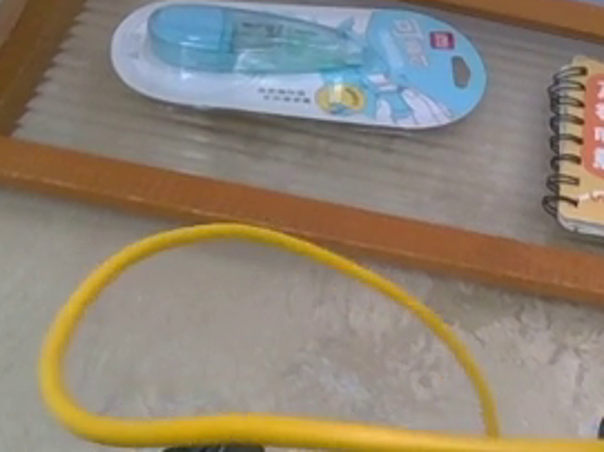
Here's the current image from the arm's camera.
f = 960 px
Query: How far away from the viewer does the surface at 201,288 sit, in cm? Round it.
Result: Somewhere near 40 cm.
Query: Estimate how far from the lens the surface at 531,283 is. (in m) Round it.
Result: Close to 0.38 m.
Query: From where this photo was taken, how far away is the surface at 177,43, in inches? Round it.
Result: Approximately 17 in.
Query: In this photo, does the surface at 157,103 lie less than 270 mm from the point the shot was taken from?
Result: no
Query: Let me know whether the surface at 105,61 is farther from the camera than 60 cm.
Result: no
